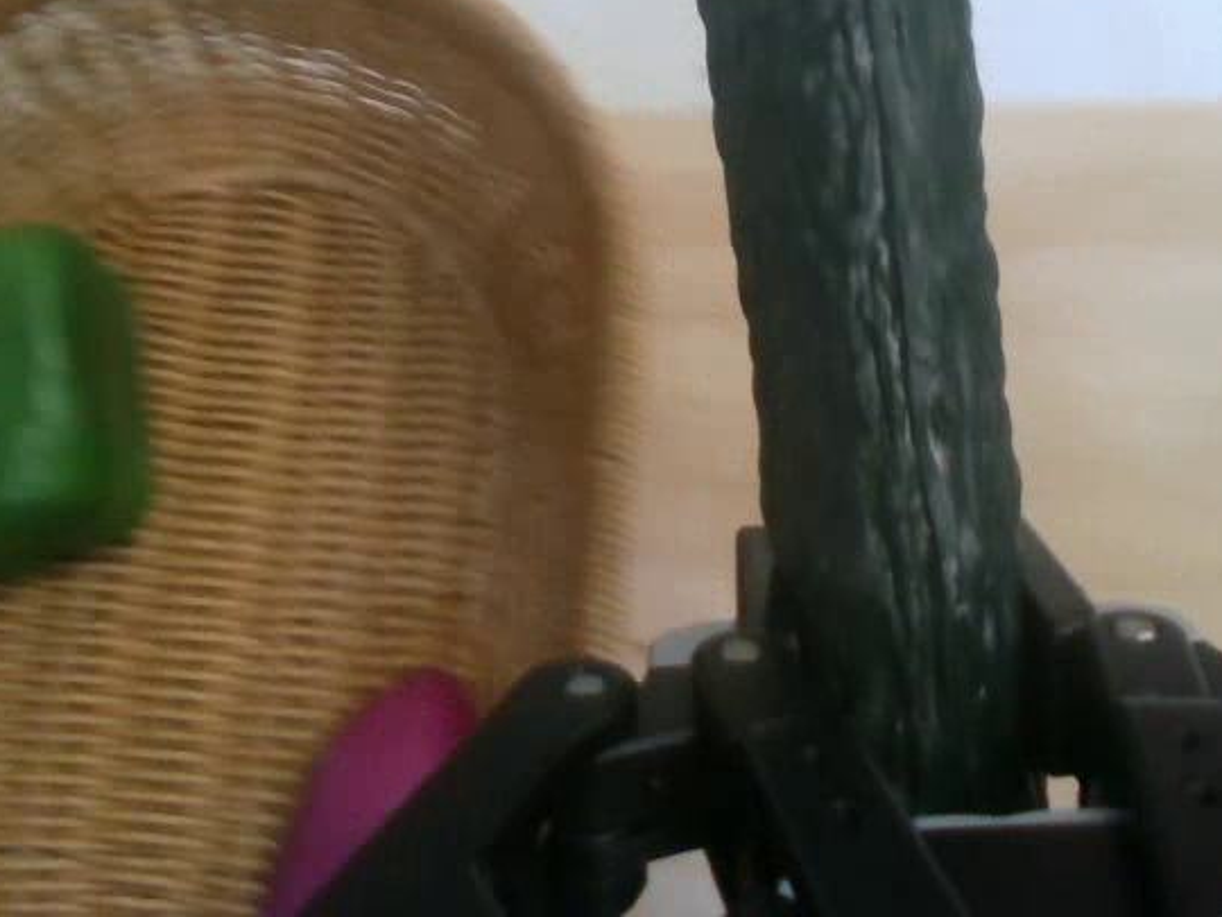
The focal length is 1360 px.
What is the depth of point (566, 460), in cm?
34.7
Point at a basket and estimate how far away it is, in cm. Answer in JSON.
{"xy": [347, 508], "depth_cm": 37.6}
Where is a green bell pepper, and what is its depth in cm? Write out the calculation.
Pixel: (14, 397)
Edge pixels: (32, 225), (32, 573)
Size in the image = 573 - 225 = 348 px
Physical size ≈ 9.0 cm
Distance from the camera = focal length · physical size / size in the image = 1360 · 9.0 / 348 = 35.2 cm
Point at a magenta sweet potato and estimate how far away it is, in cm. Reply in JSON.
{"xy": [367, 773], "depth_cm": 30.1}
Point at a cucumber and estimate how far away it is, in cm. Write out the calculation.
Pixel: (876, 354)
Edge pixels: (749, 330), (997, 305)
Size in the image = √((997 - 749)² + (330 - 305)²) = 249 px
Physical size ≈ 2.7 cm
Distance from the camera = focal length · physical size / size in the image = 1360 · 2.7 / 249 = 14.7 cm
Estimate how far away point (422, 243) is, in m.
0.40
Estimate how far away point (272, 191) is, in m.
0.41
